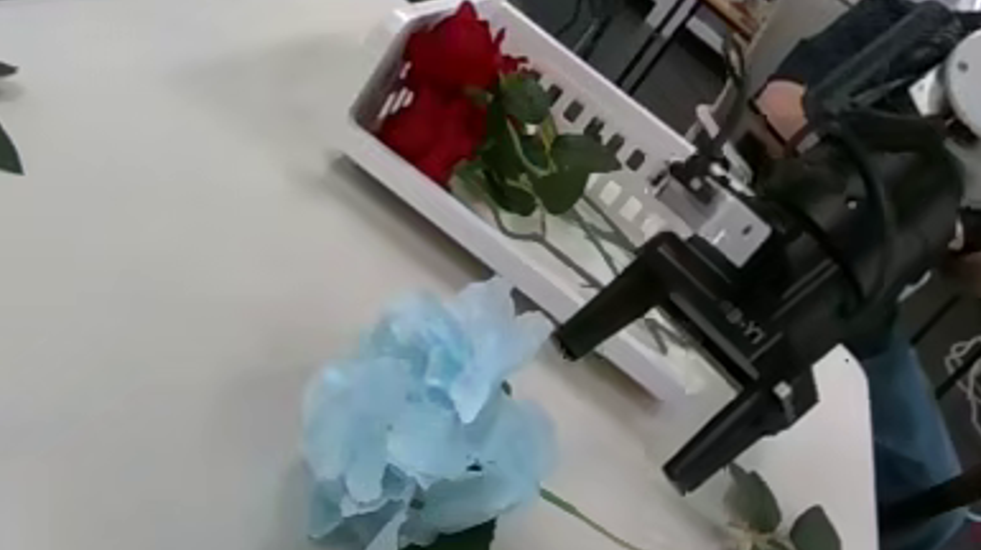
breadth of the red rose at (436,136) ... 6.2 centimeters.
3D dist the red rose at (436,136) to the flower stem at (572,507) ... 28.9 centimeters.
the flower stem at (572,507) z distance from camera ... 59.0 centimeters.
